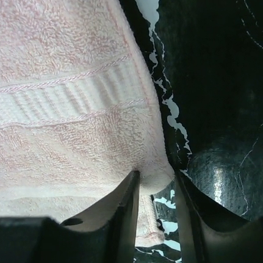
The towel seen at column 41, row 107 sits 7.6 centimetres from the gripper's fingertips.
